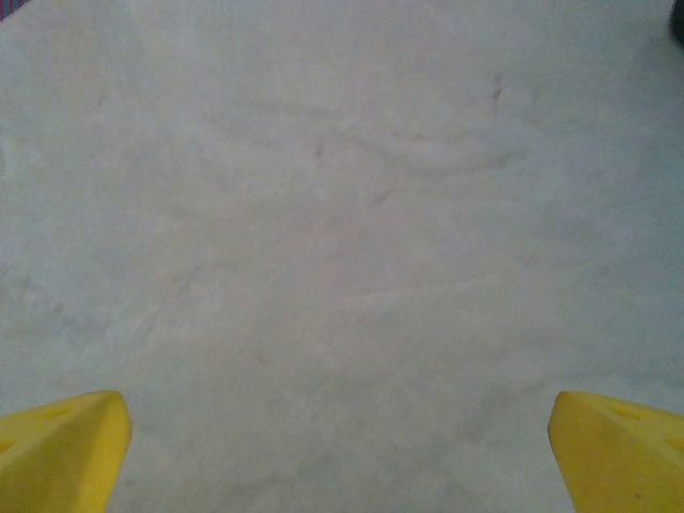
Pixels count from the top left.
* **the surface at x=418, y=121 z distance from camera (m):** 0.224
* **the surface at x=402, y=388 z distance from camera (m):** 0.140
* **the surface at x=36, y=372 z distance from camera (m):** 0.137
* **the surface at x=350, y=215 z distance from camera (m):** 0.183
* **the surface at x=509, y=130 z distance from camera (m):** 0.222
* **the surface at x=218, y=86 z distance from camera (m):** 0.234
